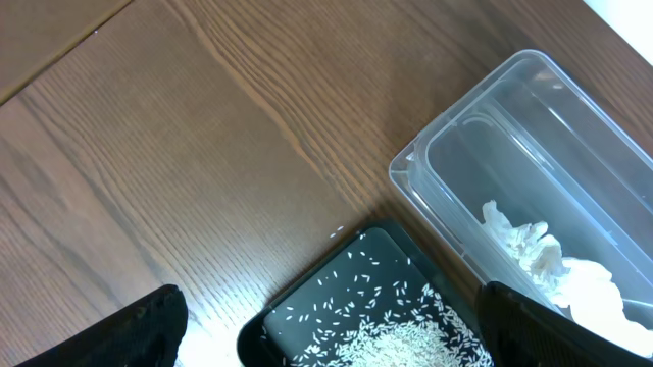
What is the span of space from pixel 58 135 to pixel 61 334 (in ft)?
0.698

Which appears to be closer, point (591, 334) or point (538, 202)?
point (591, 334)

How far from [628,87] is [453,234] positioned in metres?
0.258

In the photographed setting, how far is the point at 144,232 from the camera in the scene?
34.9cm

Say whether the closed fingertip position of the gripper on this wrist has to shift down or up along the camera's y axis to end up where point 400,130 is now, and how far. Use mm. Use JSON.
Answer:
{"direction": "up", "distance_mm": 92}

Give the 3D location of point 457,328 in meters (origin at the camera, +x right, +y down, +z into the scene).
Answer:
(0.129, 0.145, 0.331)

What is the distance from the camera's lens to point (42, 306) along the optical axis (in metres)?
0.341

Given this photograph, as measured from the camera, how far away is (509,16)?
1.228 feet

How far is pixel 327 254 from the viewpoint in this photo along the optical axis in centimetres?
34.5

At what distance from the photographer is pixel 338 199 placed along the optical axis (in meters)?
0.351

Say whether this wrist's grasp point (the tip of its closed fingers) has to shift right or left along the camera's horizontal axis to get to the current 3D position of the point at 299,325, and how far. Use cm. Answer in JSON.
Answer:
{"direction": "left", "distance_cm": 2.8}

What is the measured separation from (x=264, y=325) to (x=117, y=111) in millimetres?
283

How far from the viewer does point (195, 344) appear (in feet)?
1.097

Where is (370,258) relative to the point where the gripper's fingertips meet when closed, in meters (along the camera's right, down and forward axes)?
(0.044, 0.042, 0.244)

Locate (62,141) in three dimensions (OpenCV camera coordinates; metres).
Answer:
(-0.294, -0.048, 0.362)

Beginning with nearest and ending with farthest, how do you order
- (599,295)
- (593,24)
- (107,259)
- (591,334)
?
1. (591,334)
2. (599,295)
3. (107,259)
4. (593,24)

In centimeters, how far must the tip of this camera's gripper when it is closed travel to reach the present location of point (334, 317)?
25.8

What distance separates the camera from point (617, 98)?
36.1 centimetres

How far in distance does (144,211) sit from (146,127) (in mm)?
92

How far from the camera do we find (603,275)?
0.294m

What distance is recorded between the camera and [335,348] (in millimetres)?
329

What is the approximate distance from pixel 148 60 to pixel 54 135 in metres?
0.132

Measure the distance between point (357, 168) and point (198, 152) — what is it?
173mm

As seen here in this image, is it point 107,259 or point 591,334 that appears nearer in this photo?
point 591,334

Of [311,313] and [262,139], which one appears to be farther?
[262,139]

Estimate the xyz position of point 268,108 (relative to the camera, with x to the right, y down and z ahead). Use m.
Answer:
(-0.066, -0.084, 0.364)

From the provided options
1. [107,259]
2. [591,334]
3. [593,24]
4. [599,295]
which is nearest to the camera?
[591,334]
